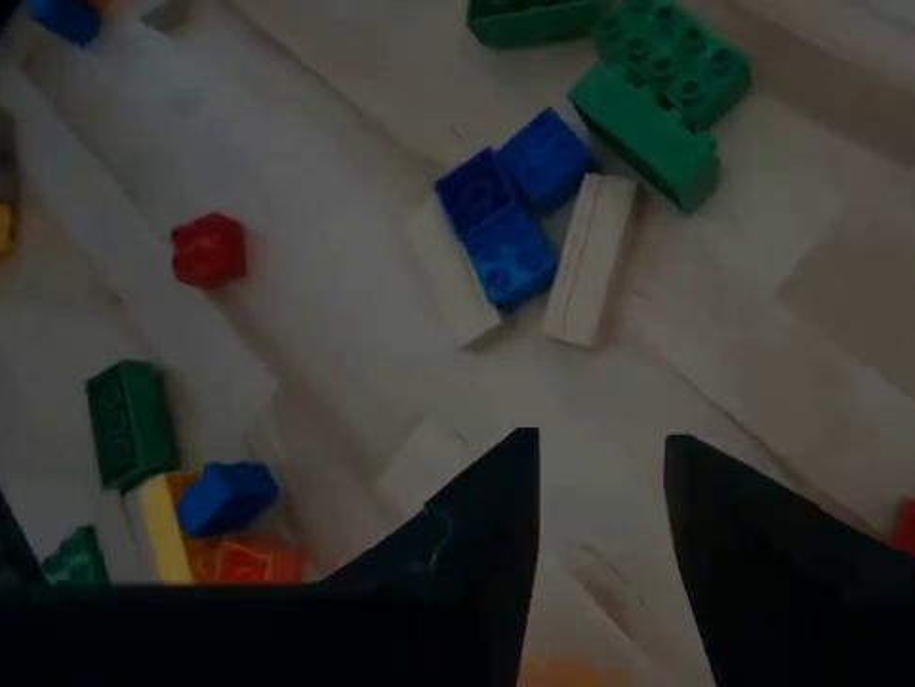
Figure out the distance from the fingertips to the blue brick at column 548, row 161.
approximately 18.5 cm
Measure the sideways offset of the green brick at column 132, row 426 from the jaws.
left by 23.4 cm
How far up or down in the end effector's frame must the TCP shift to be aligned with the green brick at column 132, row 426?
down by 10.0 cm
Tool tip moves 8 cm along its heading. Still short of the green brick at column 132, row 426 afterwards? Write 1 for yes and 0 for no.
1
